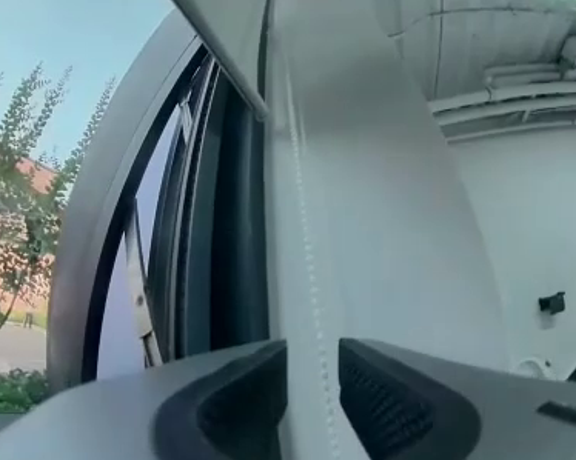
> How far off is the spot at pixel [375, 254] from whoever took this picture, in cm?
21.9cm
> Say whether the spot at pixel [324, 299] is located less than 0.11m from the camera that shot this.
Nope
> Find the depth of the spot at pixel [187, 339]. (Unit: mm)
181mm
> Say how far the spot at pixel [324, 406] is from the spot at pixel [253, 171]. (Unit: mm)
274mm
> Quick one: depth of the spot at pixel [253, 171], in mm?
283mm
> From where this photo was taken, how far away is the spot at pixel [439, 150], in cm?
21.7cm
